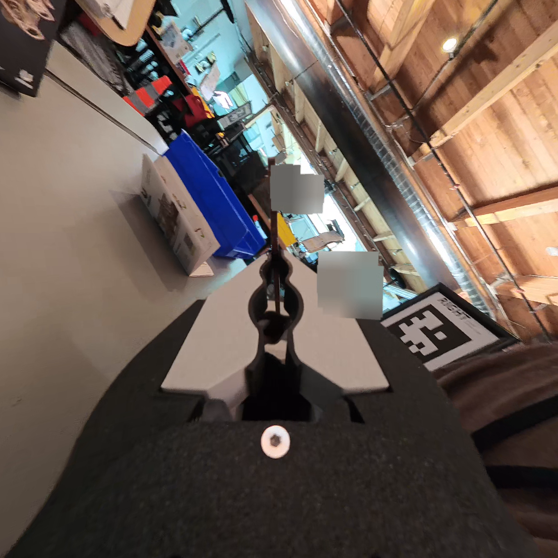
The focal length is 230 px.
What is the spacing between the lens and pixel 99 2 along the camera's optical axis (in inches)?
12.25

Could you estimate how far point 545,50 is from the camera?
1692mm

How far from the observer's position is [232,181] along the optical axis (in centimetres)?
220.0

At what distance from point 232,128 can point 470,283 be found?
4084 mm

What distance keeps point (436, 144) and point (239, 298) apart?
399.3 cm

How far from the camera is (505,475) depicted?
0.208 metres

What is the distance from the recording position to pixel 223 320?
86mm

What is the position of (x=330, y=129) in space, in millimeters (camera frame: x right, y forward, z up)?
(913, 4168, 2662)

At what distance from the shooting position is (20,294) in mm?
157

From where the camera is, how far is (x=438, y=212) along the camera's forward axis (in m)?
3.477

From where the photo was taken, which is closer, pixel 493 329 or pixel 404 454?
pixel 404 454

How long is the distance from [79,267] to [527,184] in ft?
13.508

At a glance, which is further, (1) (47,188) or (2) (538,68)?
(2) (538,68)

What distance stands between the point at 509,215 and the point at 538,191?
383mm

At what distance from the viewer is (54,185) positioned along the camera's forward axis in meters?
0.240

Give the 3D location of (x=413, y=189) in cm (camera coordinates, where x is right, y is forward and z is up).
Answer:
(198.9, 347.2, 133.4)

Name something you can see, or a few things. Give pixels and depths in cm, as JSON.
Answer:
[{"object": "blue bin", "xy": [217, 199], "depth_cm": 52.4}, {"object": "grey table", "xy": [60, 256], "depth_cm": 19.9}]

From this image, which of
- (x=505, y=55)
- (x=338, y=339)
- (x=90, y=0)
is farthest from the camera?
(x=505, y=55)
